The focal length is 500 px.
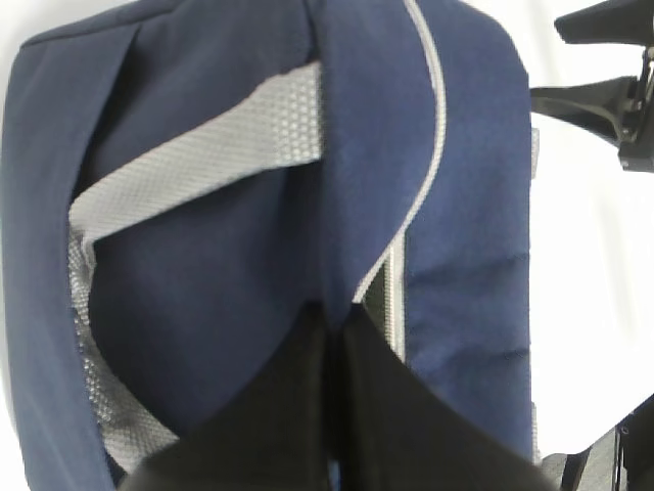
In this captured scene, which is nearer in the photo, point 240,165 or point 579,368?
point 240,165

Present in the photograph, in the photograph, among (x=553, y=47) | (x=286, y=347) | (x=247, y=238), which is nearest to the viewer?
(x=286, y=347)

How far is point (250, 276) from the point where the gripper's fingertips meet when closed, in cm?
3.6

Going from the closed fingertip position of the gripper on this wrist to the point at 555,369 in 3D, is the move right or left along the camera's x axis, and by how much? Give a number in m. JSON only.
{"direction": "right", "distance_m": 0.215}

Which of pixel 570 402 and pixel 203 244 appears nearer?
pixel 203 244

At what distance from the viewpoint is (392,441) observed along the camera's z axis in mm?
64

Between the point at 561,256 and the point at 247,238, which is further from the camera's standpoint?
the point at 561,256

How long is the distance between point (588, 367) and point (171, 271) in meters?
0.482

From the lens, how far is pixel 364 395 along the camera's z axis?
0.257 ft

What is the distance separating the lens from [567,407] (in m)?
0.493

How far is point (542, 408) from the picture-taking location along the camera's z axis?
18.71 inches

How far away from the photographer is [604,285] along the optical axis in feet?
1.669

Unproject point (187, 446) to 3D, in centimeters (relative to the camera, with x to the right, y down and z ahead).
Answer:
(-1.7, 2.6, 6.1)

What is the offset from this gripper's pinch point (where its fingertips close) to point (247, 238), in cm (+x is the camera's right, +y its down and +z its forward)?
(-2.4, -2.9, 1.8)

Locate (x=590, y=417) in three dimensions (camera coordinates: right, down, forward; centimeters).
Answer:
(26.4, 18.9, 50.8)

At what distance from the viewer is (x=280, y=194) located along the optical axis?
0.131 metres

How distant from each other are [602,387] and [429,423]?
535 mm

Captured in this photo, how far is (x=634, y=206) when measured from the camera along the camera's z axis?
0.525 meters

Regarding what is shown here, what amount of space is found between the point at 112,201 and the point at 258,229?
49 mm

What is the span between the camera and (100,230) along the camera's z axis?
0.158m

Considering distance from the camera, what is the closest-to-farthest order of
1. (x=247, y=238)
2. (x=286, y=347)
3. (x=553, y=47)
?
(x=286, y=347) < (x=247, y=238) < (x=553, y=47)

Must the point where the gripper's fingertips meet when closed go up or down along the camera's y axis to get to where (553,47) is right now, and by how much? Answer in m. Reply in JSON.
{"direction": "up", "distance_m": 0.198}

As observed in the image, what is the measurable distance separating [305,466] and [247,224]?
0.287ft

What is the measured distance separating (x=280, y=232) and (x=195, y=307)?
0.039 m

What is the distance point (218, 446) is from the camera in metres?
0.061

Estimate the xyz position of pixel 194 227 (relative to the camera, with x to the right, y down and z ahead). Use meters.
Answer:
(-0.039, 0.000, 0.147)

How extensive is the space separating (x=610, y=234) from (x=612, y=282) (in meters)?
0.049
